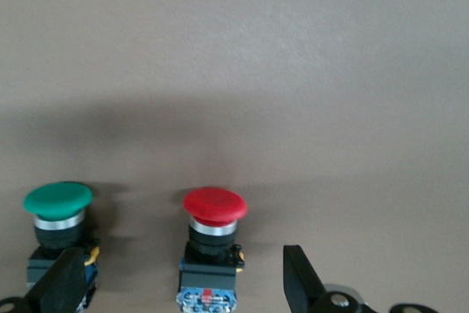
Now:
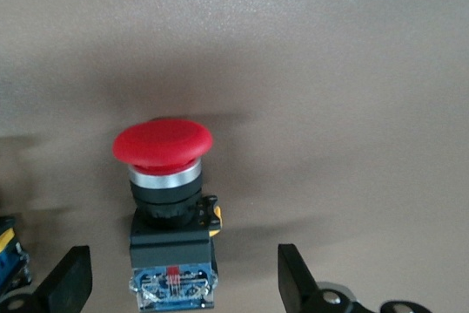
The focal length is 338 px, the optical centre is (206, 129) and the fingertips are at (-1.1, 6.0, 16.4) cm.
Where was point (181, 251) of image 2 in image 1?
[215, 280]
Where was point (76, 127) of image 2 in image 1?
[154, 183]
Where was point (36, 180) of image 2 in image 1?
[120, 216]
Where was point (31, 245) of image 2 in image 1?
[104, 261]
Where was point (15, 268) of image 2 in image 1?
[91, 276]
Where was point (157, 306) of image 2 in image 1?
out of view
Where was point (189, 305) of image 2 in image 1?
out of view
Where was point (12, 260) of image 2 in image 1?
[91, 270]
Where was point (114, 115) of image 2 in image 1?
[182, 178]
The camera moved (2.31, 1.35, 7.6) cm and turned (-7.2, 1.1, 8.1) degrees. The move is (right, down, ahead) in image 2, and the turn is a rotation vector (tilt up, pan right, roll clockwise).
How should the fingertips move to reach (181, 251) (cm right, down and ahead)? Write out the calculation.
In image 1: (215, 280)
Lens distortion: small
With the camera's turn undone = (215, 280) rotated by (7.2, -1.1, -8.1) degrees = (226, 229)
Disparity in x = 226 − 181 = 45 px
Pixels from centre = 226 − 206 = 20 px
Depth = (focal length × move right − pixels from centre × move ahead) ÷ disparity = (338 × 2.31 − 20 × 7.6) ÷ 45 = (780.78 − 152) ÷ 45 = 628.78 ÷ 45 = 14.0 cm
Right of the camera = (x − centre x) × depth ÷ focal length = (181 − 206) × 14.0 ÷ 338 = -1.0 cm
Down from the camera = (y − centre y) × depth ÷ focal length = (251 − 129) × 14.0 ÷ 338 = 5.1 cm
Offset = (right, down, depth) − fingertips = (-1.0, 5.1, 14.0) − (-1.1, 6.0, 16.4) = (0.1, -0.9, -2.4) cm
Between the fingers? maybe
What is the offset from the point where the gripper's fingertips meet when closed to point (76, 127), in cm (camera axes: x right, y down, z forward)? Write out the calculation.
In image 1: (154, 183)
Lens distortion: small
With the camera's turn undone = (154, 183) rotated by (7.2, -1.1, -8.1) degrees = (153, 147)
Disparity in x = 153 − 76 = 77 px
Pixels from centre = 153 − 206 = -53 px
Depth = (focal length × move right − pixels from centre × move ahead) ÷ disparity = (338 × 2.31 − (-53) × 7.6) ÷ 77 = (780.78 − (-402.8)) ÷ 77 = 1183.58 ÷ 77 = 15.4 cm
Right of the camera = (x − centre x) × depth ÷ focal length = (76 − 206) × 15.4 ÷ 338 = -5.9 cm
Down from the camera = (y − centre y) × depth ÷ focal length = (127 − 129) × 15.4 ÷ 338 = -0.1 cm
Offset = (right, down, depth) − fingertips = (-5.9, -0.1, 15.4) − (-1.1, 6.0, 16.4) = (-4.8, -6.1, -1.0) cm
Between the fingers? no
